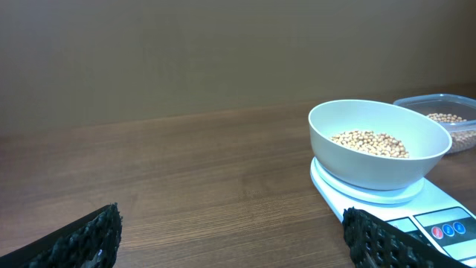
the white bowl at (x=370, y=171) ahead of fingertips along the gripper's axis: 15.1 centimetres
sideways move to the white bowl at (x=370, y=171): Right 14.8 centimetres
the scale at (x=417, y=208) side relative to gripper (left/right): Right
jaw tips to the scale at (x=417, y=208) forward along the gripper's axis: 15.1 centimetres
